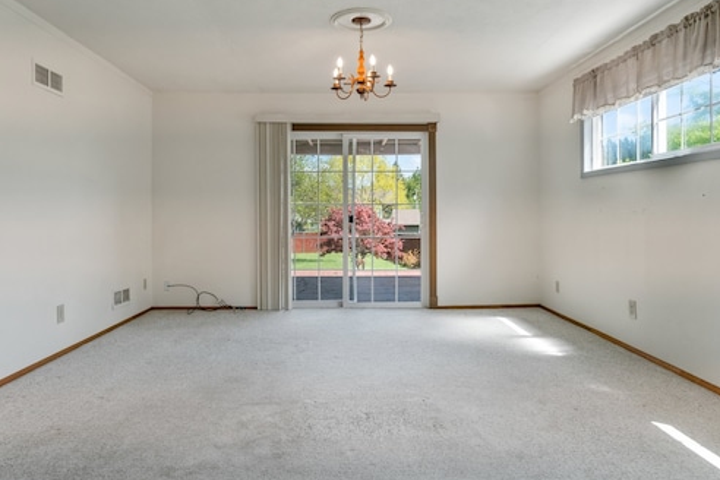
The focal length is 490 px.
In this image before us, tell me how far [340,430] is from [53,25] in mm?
3583

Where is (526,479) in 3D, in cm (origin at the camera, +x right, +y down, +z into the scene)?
(70, 101, 213)

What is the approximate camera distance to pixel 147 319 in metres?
5.25

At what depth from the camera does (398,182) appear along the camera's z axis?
19.3ft

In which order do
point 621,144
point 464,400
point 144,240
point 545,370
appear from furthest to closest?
1. point 144,240
2. point 621,144
3. point 545,370
4. point 464,400

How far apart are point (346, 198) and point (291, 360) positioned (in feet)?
8.23

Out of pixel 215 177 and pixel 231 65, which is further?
pixel 215 177

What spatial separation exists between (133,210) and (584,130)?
4.74m

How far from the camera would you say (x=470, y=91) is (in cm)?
577

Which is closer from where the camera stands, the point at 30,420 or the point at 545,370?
the point at 30,420

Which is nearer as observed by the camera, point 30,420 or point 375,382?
point 30,420

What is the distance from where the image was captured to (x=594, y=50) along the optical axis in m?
4.39

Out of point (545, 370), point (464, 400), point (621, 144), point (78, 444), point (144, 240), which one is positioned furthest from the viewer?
point (144, 240)

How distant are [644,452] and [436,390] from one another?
3.90ft

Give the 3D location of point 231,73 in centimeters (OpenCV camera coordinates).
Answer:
(-130, -169, 492)

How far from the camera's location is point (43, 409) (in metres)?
2.85

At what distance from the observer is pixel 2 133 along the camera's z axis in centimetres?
318

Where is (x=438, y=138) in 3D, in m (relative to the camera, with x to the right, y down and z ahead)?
(0.93, -1.21, 5.82)

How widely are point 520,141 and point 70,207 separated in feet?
15.7

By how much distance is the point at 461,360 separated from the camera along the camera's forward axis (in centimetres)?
384

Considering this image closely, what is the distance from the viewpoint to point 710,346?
3.21 m

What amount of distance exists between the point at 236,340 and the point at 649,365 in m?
3.33

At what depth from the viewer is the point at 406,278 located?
5941 mm
